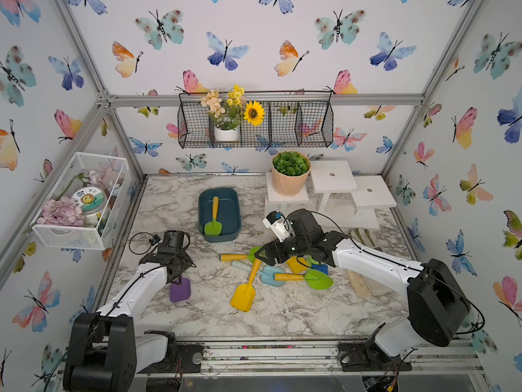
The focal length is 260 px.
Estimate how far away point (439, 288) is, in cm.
48.9
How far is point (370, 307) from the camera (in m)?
0.851
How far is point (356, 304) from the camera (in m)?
0.855
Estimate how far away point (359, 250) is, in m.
0.567
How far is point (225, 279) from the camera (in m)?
0.911
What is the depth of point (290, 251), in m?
0.731
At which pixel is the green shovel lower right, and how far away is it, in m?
(317, 278), 0.889 m
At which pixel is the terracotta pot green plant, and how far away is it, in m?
(290, 169), 0.856 m
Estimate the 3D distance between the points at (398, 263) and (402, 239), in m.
0.607
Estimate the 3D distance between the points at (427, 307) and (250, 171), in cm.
95.4
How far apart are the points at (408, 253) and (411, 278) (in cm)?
60.1
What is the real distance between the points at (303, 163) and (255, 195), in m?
0.336
